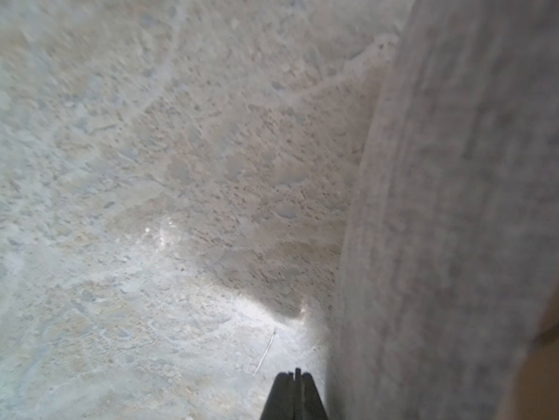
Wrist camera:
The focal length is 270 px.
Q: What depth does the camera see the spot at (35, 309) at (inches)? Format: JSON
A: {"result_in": 4.1}
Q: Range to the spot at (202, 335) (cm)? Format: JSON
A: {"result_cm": 10.8}
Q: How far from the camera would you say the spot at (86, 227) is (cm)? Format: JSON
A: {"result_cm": 9.3}
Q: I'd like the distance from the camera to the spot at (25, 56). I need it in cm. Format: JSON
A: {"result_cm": 7.7}
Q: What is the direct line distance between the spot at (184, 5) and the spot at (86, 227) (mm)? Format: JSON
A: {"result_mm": 69}
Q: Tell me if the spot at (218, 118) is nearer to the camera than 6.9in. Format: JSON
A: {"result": true}
